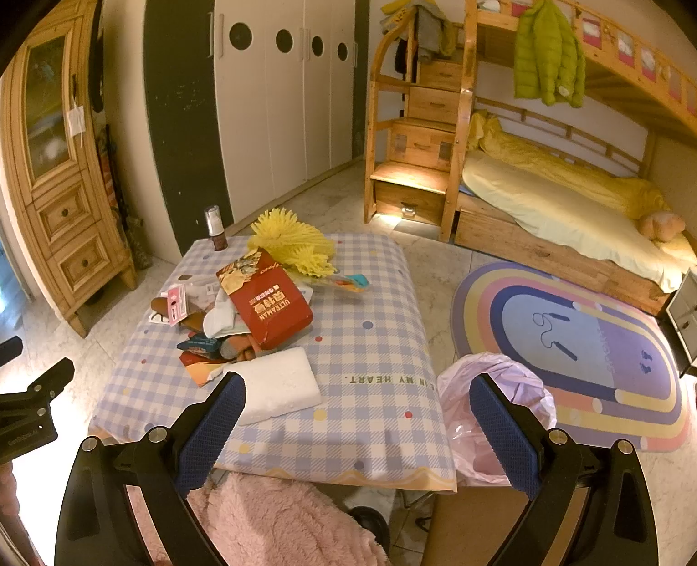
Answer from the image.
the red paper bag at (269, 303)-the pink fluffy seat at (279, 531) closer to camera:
The pink fluffy seat.
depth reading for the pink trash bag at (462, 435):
49.8 centimeters.
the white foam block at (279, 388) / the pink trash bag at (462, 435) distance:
44.2 centimeters.
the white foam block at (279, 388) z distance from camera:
27.2 centimeters.
